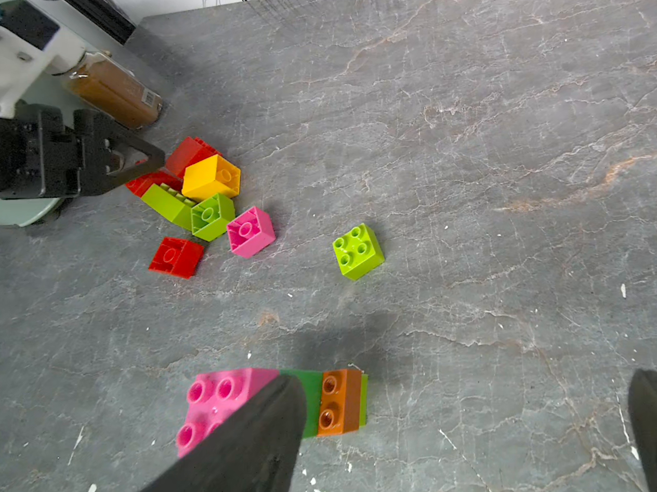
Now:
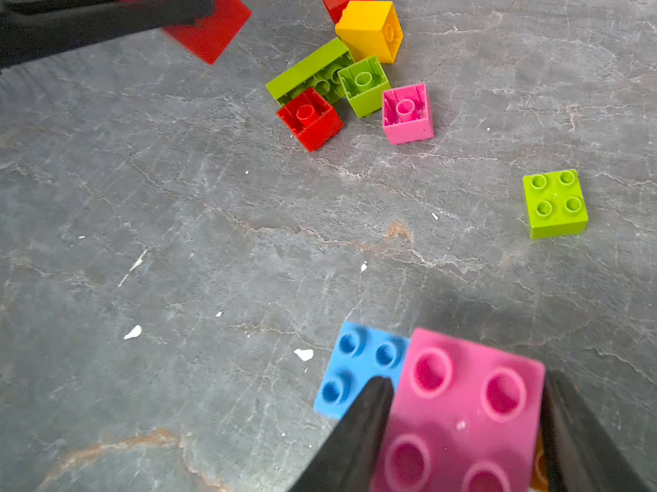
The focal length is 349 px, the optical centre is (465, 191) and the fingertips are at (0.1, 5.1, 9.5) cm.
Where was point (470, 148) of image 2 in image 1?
[304, 234]
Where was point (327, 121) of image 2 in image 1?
[188, 252]
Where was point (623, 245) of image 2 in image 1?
[410, 256]
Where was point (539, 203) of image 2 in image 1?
[342, 257]
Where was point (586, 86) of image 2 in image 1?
[372, 155]
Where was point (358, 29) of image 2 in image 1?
[197, 186]
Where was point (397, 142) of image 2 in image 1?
[251, 254]
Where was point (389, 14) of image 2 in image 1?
[219, 163]
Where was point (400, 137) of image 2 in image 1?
[250, 251]
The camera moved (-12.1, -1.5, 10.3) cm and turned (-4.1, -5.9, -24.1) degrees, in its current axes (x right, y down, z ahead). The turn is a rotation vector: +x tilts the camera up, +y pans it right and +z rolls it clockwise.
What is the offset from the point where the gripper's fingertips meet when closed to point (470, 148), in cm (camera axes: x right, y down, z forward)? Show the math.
Same point in image 1: (304, 234)
Lens distortion: small
With the camera's turn undone = (304, 234) rotated by (4.1, 5.9, 24.1) degrees = (347, 149)
Disparity in x = 347 − 470 = -123 px
Pixels from centre = 347 − 465 = -118 px
Depth = (focal length × move right − pixels from centre × move ahead) / disparity = (349 × (-12.1) − (-118) × 10.3) / (-123) = (-4222.9 − (-1215.4)) / (-123) = -3007.5 / (-123) = 24.5 cm
Right of the camera ≈ 0.3 cm
Down from the camera ≈ -2.8 cm
Offset = (right, down, depth) − fingertips = (0.3, -2.8, 24.5) − (0.1, 5.1, 9.5) = (0.2, -7.9, 15.0) cm
Is that point where the fingertips would close? no
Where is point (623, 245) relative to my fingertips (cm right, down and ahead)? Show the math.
Same point in image 1: (410, 256)
Lens distortion: small
With the camera's turn undone = (410, 256) rotated by (4.1, 5.9, 24.1) degrees = (430, 210)
Disparity in x = 430 − 623 = -193 px
Pixels from centre = 430 − 465 = -35 px
Depth = (focal length × move right − pixels from centre × move ahead) / disparity = (349 × (-12.1) − (-35) × 10.3) / (-193) = (-4222.9 − (-360.5)) / (-193) = -3862.4 / (-193) = 20.0 cm
Right of the camera ≈ 9.1 cm
Down from the camera ≈ 2.9 cm
Offset = (right, down, depth) − fingertips = (9.1, 2.9, 20.0) − (0.1, 5.1, 9.5) = (9.0, -2.2, 10.5) cm
Is that point where the fingertips would close? no
